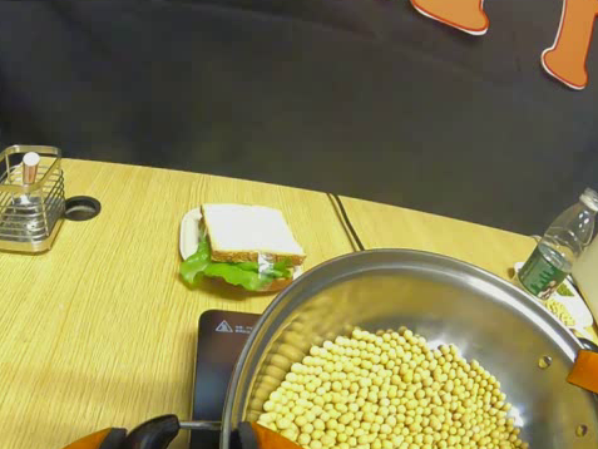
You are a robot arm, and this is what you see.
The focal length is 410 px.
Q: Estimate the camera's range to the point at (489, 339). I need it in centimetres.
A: 28.8cm
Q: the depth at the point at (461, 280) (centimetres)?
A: 28.6cm
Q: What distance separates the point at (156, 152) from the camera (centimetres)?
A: 65.1cm
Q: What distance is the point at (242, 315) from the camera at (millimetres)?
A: 334mm
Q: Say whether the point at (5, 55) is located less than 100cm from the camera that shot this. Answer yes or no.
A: yes
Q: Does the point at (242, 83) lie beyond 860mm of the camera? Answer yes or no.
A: no
